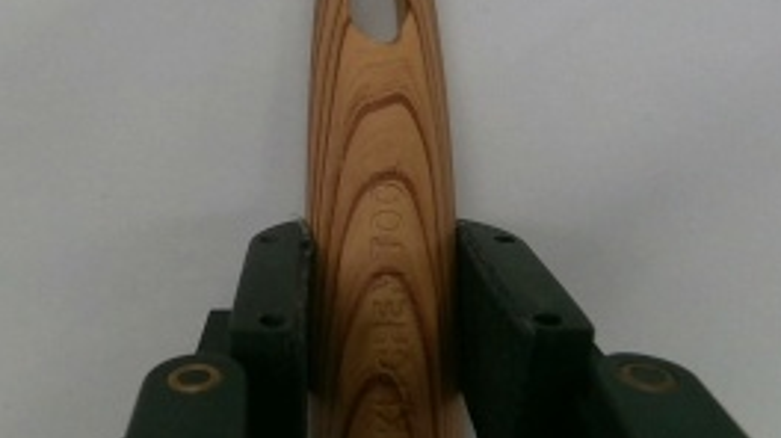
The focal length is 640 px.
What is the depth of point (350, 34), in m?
0.09
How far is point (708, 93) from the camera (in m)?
0.11
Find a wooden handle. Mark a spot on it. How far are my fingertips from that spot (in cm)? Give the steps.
Where the fingertips would meet: pixel (368, 282), depth ≈ 11.4 cm
Wooden handle: pixel (380, 167), depth ≈ 8.8 cm
Ahead = object depth − fingertip depth = 8.8 − 11.4 = -2.6 cm
Right of the fingertips ≈ -0.1 cm
Down from the fingertips ≈ -1.7 cm
Total distance = √(ahead² + right² + down²) = √((-2.6)² + (-0.1)² + (-1.7)²) = 3.1 cm
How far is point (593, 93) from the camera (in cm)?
11.0
